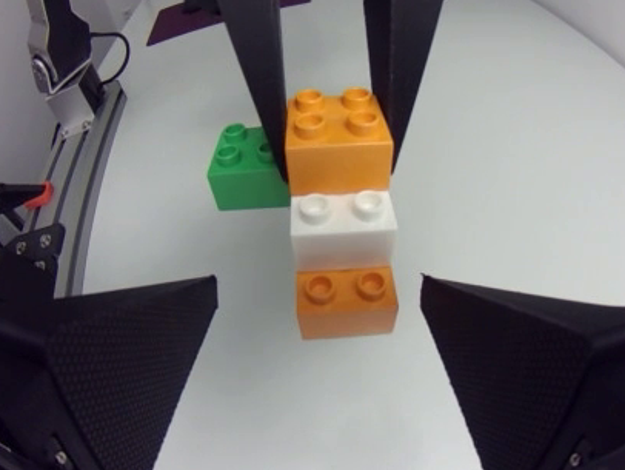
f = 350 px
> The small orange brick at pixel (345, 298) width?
around 3.0 centimetres
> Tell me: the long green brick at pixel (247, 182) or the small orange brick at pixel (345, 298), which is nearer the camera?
the small orange brick
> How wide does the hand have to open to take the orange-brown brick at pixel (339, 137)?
around 3.0 centimetres
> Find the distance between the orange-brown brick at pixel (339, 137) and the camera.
around 10.0 centimetres
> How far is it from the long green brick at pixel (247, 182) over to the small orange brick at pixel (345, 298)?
around 5.5 centimetres
